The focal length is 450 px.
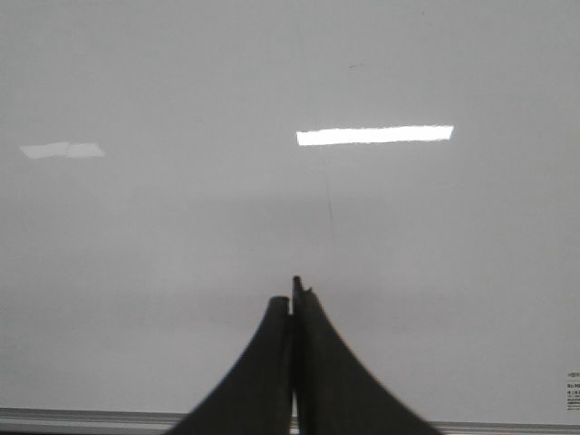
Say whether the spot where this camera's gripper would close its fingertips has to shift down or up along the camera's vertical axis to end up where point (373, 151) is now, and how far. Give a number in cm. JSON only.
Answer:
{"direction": "up", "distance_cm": 6.9}

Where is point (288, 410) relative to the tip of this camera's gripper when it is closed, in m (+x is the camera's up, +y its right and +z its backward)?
(-0.001, -0.003, 0.045)

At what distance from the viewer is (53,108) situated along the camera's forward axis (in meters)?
0.319

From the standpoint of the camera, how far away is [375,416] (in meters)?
0.063

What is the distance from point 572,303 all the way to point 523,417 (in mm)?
88

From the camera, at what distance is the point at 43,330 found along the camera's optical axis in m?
0.337

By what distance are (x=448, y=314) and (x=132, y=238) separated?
0.226 meters

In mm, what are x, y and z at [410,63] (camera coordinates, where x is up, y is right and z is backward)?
(91, 79, -285)

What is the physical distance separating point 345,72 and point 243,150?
85mm

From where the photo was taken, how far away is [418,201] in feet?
0.972

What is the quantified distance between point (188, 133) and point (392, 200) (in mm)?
147

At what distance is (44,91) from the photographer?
0.318 metres

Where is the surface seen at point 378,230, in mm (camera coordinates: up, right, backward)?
(-16, 62, -301)

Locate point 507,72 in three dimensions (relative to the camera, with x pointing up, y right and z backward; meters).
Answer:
(0.084, 0.136, -0.279)

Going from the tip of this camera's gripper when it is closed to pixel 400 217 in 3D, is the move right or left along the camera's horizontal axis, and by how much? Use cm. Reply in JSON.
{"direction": "right", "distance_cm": 7.3}

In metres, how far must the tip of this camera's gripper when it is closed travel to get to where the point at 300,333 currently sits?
0.026

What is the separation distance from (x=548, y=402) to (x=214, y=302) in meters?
0.240

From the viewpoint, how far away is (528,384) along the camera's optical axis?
1.002 ft

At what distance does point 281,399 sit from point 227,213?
0.810 ft

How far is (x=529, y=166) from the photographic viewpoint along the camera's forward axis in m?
0.284

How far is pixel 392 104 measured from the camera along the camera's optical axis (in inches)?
11.44

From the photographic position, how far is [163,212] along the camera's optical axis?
0.318 meters
